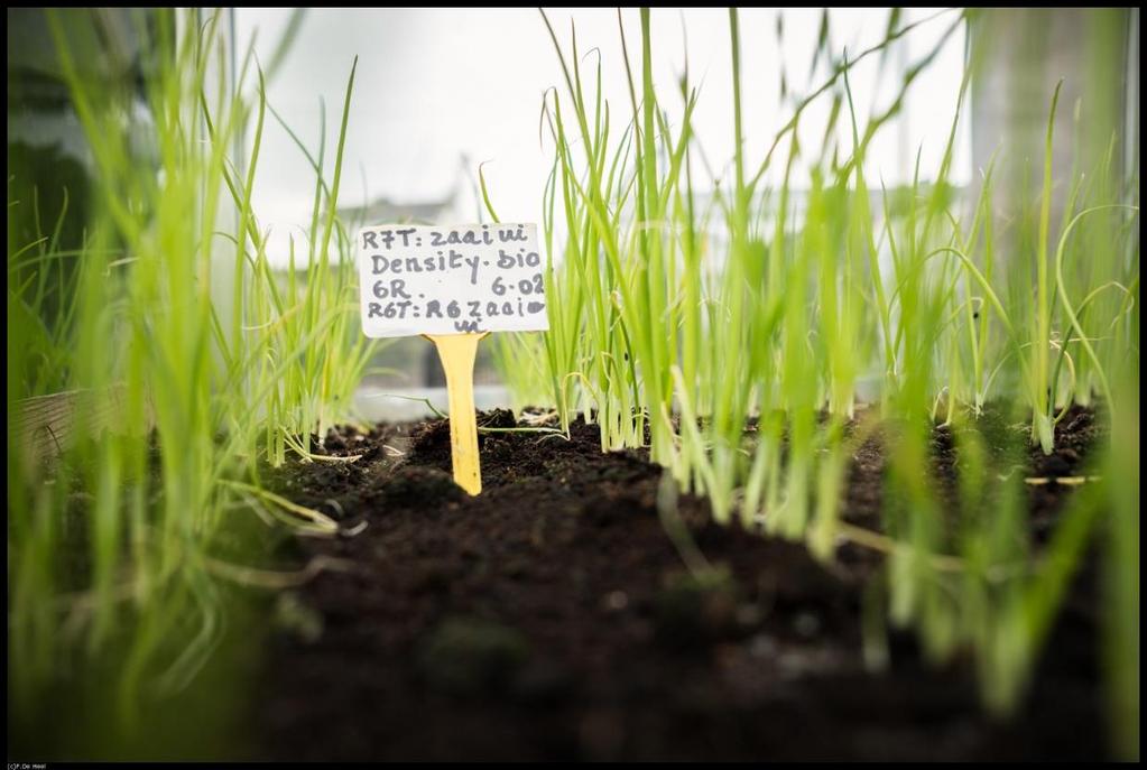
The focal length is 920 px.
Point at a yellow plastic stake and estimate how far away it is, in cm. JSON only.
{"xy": [461, 406], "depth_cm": 32.0}
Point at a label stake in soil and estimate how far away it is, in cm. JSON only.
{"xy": [452, 303], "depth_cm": 32.2}
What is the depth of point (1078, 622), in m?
0.19
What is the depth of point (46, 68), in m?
0.37
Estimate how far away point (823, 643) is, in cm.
19.6
